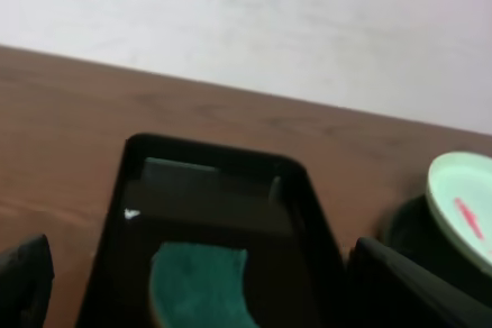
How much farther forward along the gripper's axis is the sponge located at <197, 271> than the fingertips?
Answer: 12.7 centimetres more.
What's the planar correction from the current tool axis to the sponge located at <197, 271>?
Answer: Shift 0.4 centimetres left and 14.6 centimetres down.
